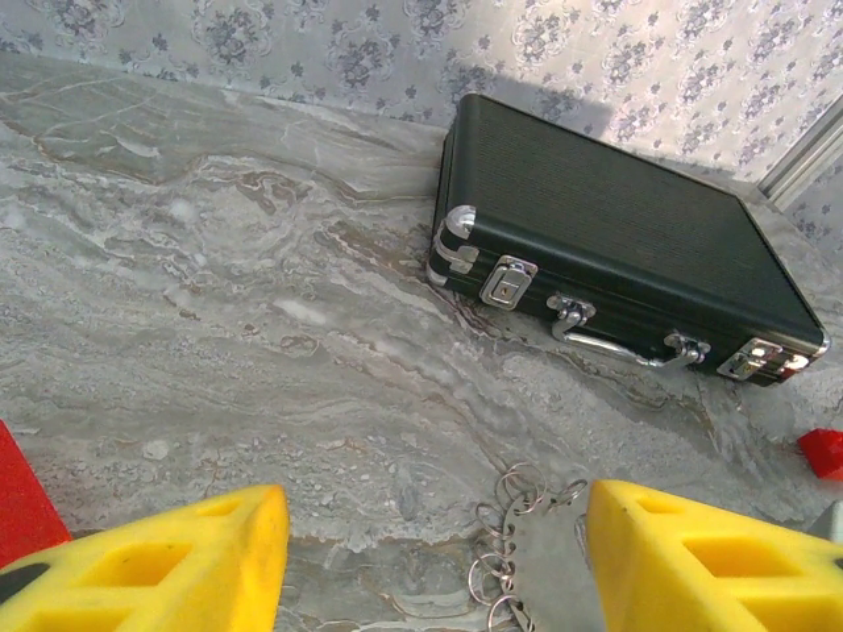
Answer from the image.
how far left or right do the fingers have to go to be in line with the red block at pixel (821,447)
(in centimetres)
right by 28.6cm
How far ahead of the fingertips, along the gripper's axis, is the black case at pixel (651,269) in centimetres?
26.6cm
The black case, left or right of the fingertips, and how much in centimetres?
right by 14.9cm
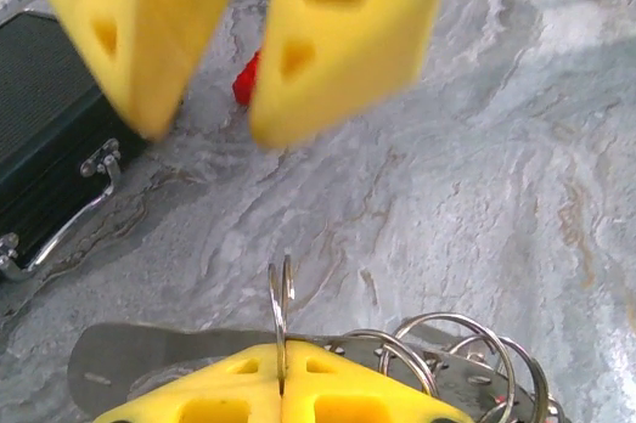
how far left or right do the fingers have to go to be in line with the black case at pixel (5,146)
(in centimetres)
left by 18.1cm
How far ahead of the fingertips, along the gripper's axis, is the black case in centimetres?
22.5cm
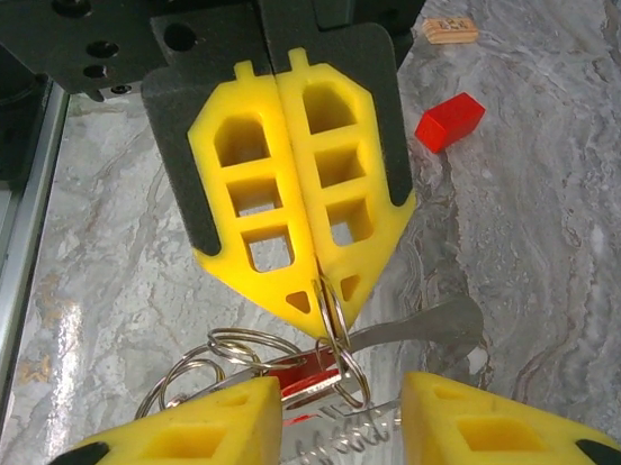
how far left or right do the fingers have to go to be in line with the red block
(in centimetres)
right by 10.2cm
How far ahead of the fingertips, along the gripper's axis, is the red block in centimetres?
33.0cm
